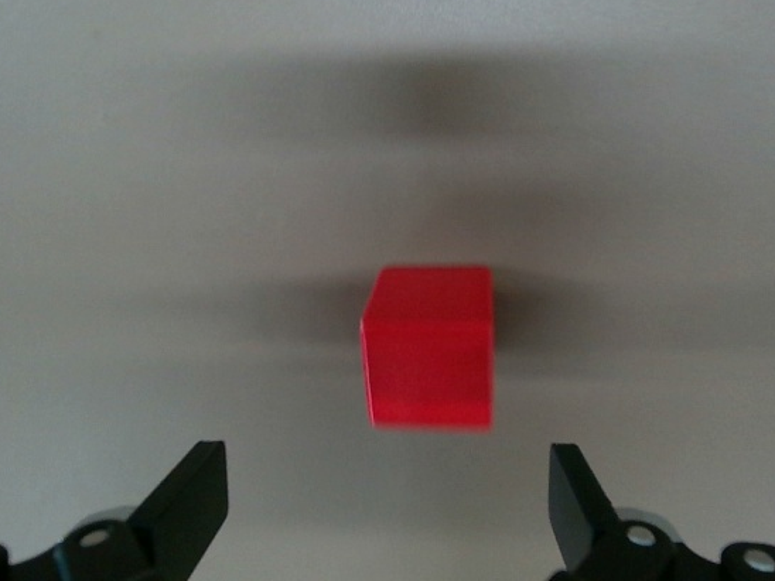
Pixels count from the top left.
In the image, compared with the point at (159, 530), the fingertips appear higher.
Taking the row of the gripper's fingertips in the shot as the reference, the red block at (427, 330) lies above it.
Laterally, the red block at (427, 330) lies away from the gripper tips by 1 centimetre to the right.
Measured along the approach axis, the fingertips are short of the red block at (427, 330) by 3 centimetres.
